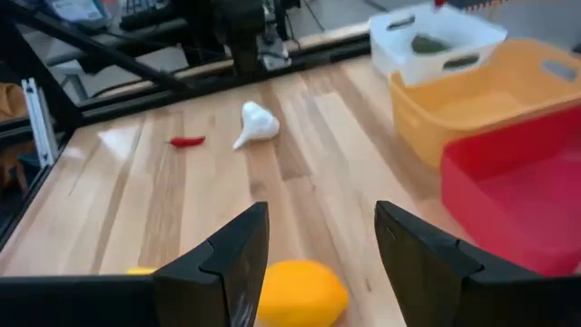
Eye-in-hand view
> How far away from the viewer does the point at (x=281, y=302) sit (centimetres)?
approximately 21.9 centimetres
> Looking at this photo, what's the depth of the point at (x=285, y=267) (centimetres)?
approximately 24.0 centimetres
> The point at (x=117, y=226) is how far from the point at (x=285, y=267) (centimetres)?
approximately 24.9 centimetres
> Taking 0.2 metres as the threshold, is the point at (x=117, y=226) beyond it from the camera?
yep
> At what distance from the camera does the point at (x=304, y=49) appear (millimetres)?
approximately 636 millimetres
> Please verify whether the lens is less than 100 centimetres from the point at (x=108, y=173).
yep
